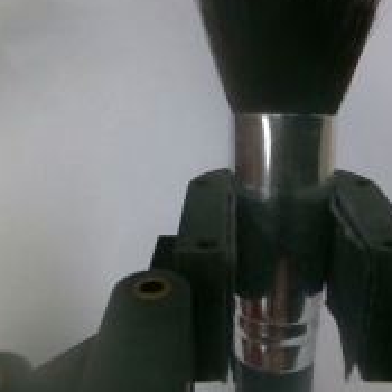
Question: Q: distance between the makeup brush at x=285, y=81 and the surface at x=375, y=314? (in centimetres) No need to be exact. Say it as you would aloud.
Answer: four centimetres

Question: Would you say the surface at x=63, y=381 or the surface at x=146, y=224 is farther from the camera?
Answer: the surface at x=146, y=224

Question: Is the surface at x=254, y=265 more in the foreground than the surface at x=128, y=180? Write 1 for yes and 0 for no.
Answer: 1

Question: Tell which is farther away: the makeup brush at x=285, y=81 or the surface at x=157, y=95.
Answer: the surface at x=157, y=95

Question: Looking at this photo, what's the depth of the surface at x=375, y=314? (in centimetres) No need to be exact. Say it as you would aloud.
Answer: seven centimetres

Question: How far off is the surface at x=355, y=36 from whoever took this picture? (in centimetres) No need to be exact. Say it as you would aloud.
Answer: seven centimetres

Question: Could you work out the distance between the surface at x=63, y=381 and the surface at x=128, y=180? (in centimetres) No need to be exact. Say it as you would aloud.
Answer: twenty centimetres

